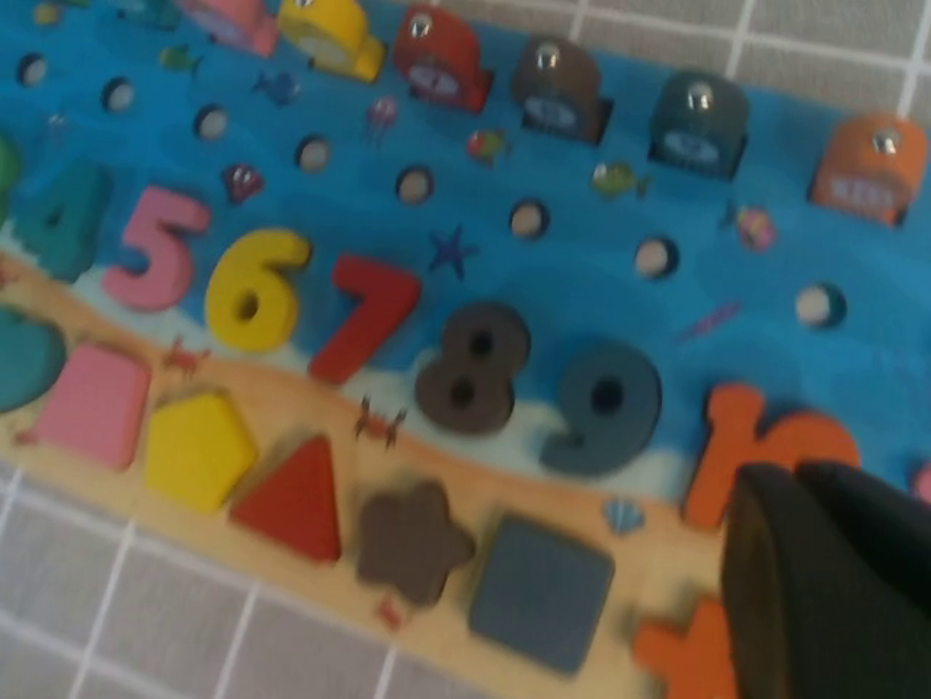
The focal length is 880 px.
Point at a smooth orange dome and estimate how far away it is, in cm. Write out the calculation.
Pixel: (869, 166)
Edges: (826, 151), (921, 179)
Span in pixels = √((921 - 826)² + (179 - 151)²) = 99 px
True span ≈ 2.3 cm
Depth = focal length · true span / span in pixels = 880 · 2.3 / 99 = 20.4 cm
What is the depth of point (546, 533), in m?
0.250
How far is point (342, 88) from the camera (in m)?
0.287
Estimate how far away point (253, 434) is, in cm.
28.2
